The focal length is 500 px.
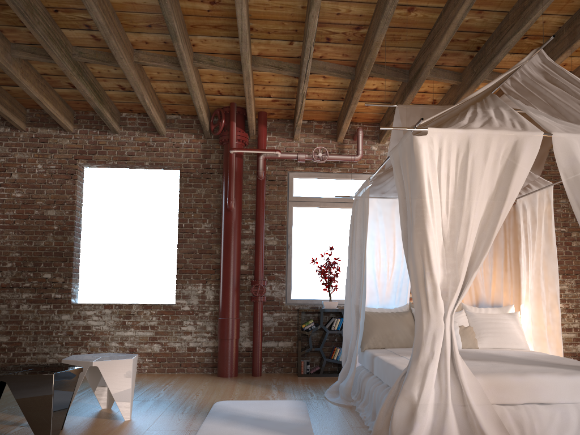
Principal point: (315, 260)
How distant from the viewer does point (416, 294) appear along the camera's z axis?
128 inches

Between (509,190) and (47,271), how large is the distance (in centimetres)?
561

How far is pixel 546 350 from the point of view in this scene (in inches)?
197

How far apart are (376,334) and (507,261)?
1.78m

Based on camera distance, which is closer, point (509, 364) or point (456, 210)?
point (456, 210)

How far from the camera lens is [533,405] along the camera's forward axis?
3303 millimetres

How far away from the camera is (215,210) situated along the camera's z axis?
656 cm

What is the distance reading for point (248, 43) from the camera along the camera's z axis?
14.8ft

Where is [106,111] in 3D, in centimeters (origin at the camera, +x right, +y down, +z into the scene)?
(-250, -179, 598)

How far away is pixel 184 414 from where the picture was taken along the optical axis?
4.22 m

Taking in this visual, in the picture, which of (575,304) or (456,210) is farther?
(575,304)

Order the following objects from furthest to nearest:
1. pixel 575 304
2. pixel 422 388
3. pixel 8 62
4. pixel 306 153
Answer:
pixel 575 304 → pixel 306 153 → pixel 8 62 → pixel 422 388

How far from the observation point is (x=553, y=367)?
3.68m

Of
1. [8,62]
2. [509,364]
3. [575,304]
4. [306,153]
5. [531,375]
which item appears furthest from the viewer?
[575,304]

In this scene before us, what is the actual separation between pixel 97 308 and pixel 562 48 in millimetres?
5897

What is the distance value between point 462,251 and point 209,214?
4.13 metres

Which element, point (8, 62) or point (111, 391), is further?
point (8, 62)

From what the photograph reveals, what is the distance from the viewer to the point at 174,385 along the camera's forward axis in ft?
18.2

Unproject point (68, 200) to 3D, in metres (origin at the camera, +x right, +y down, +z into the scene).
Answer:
(-3.16, -0.77, 6.41)

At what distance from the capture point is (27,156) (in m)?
6.40

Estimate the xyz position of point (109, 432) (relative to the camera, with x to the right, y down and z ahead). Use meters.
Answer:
(-1.49, 1.25, 3.64)

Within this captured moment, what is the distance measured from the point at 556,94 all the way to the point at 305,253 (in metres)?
3.78

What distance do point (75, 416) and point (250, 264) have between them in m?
2.96
